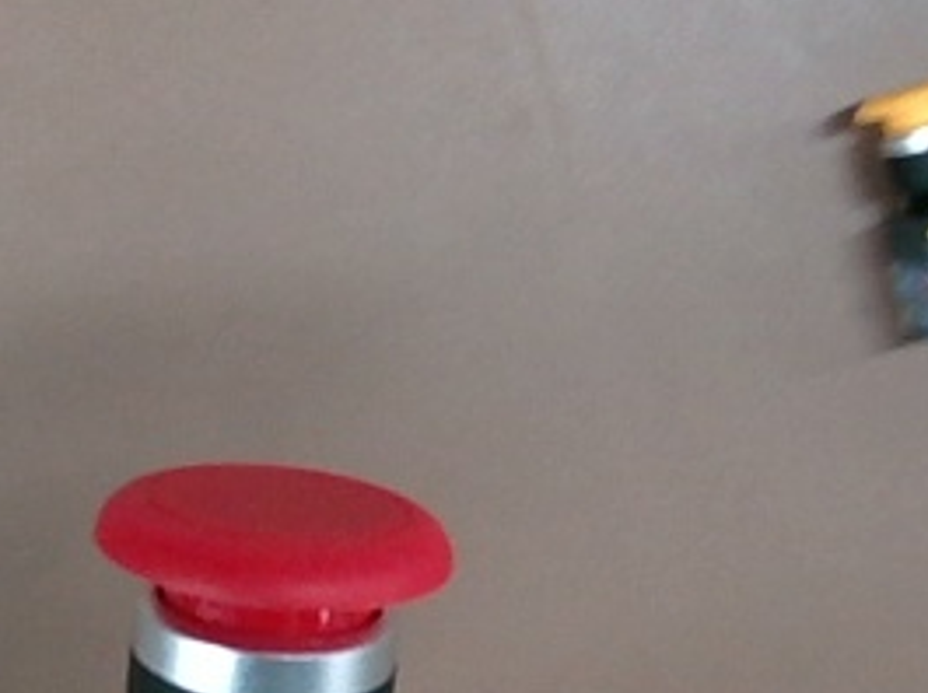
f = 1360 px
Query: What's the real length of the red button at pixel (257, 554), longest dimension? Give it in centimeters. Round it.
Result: Somewhere around 4 cm.
